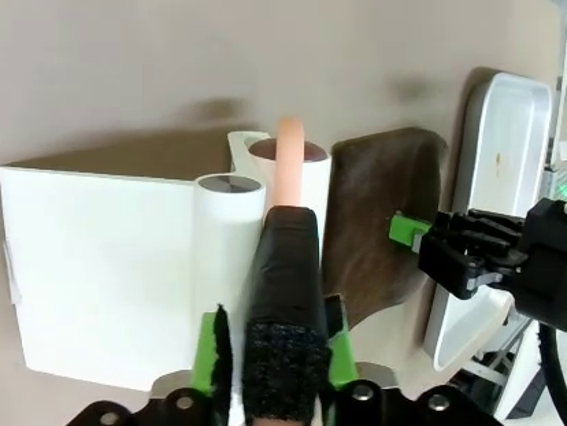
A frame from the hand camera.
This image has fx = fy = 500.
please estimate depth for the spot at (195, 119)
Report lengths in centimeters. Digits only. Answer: 25.1
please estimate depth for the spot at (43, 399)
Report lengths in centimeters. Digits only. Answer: 22.9
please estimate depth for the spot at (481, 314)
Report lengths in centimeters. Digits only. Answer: 71.4
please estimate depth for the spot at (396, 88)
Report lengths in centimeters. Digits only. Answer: 38.1
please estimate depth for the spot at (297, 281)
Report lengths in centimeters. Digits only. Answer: 13.8
